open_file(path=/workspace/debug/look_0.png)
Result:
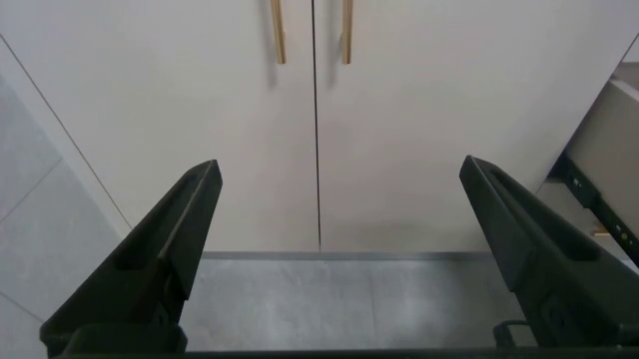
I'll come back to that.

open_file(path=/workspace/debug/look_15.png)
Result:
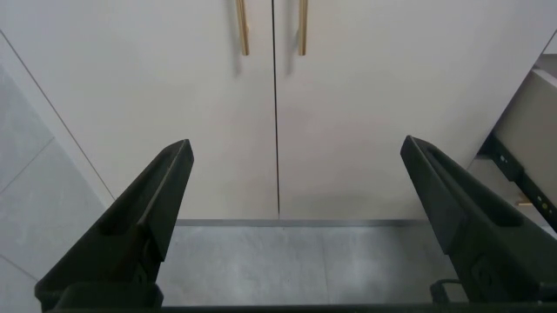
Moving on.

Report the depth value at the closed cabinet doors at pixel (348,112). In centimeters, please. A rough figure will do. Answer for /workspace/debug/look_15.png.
44 cm
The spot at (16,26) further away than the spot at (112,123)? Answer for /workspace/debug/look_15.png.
No
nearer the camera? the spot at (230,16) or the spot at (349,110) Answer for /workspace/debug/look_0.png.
The spot at (230,16)
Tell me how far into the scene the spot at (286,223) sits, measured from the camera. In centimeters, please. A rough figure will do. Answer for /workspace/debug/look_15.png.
72 cm
